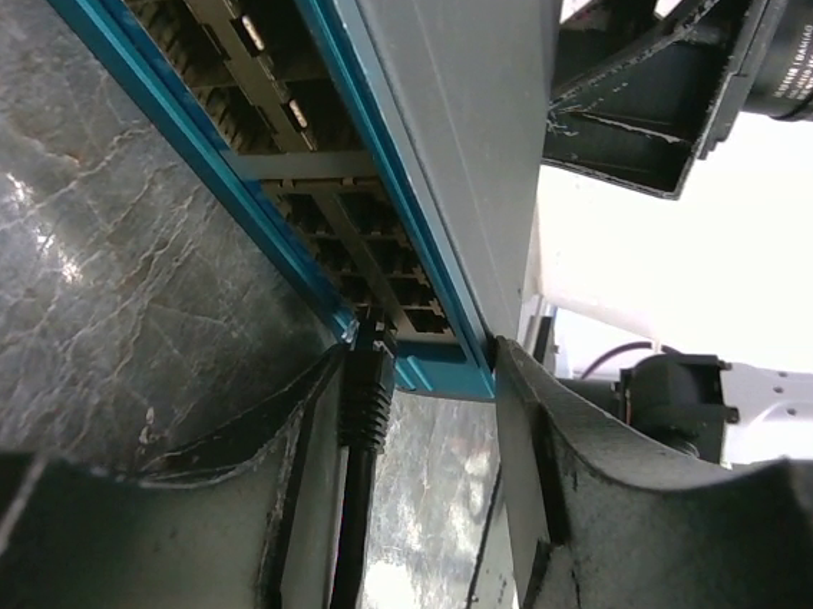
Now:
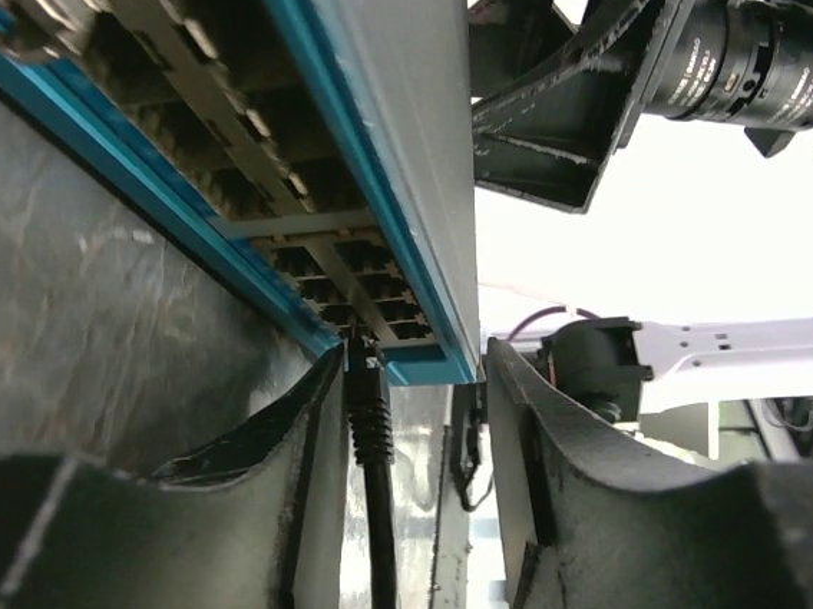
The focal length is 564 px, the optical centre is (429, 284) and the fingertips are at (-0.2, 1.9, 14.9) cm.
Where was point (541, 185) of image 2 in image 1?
[632, 171]
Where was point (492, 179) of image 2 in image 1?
[580, 162]
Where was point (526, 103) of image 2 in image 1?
[618, 81]
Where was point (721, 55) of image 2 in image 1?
out of view
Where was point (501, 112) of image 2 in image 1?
[591, 90]
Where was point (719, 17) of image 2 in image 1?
out of view
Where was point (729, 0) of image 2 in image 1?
out of view
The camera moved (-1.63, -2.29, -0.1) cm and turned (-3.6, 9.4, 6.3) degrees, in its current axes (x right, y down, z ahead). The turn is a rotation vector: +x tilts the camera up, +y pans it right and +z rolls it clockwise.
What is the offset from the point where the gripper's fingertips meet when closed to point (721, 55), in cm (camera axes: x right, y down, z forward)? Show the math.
Same point in image 1: out of view, so can't triangulate
Estimated depth ≈ 24.5 cm
Right of the camera ≈ 12.9 cm
Down from the camera ≈ -10.1 cm
Offset = (right, down, depth) - fingertips = (12.9, -10.1, 24.5) - (-0.2, 1.9, 14.9) = (13.1, -12.0, 9.6) cm
Between the fingers? no
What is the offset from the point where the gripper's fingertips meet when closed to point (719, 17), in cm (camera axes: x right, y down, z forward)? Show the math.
Same point in image 1: out of view, so can't triangulate
Estimated depth ≈ 24.2 cm
Right of the camera ≈ 12.6 cm
Down from the camera ≈ -11.6 cm
Offset = (right, down, depth) - fingertips = (12.6, -11.6, 24.2) - (-0.2, 1.9, 14.9) = (12.8, -13.5, 9.3) cm
Between the fingers? no
